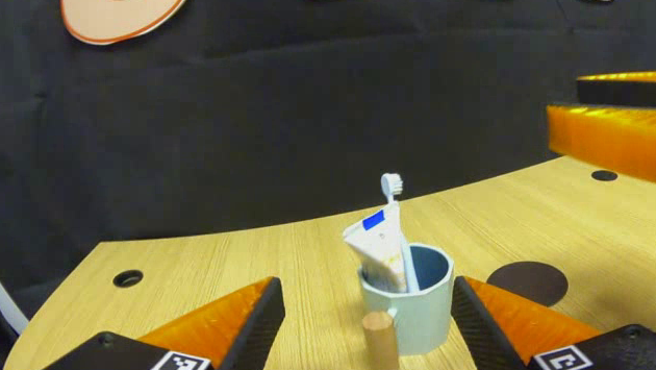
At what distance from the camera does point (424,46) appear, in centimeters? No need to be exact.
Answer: 47
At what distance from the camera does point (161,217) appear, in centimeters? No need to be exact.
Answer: 56
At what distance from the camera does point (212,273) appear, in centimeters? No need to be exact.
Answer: 46
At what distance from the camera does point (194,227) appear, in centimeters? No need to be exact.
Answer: 58
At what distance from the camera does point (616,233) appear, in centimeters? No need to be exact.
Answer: 32
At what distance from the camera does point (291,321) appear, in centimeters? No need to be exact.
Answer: 35
